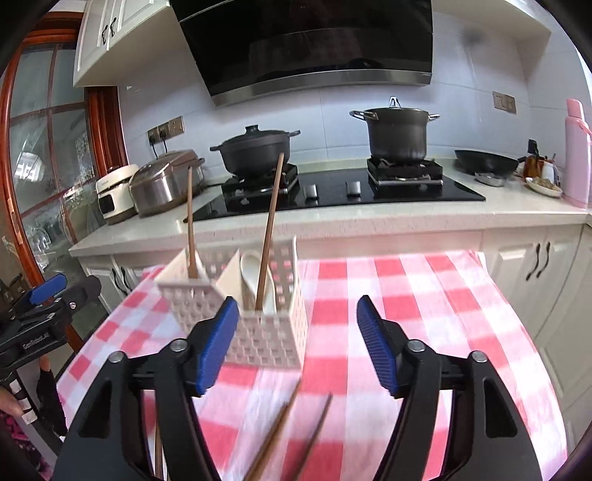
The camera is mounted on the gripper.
Q1. Please determine how far apart the white lattice utensil holder at column 266, row 333 and the wok at column 484, row 161 are.
A1. 926mm

Q2. How far away from the viewer does the red-and-white checked tablecloth at column 407, row 296 sit?
A2. 338mm

Q3. How far away from the viewer does the white spoon at column 255, row 274 sit?
A3. 270mm

Q4. Distance of the spot at pixel column 447, row 391 from the lens?
A4. 177mm

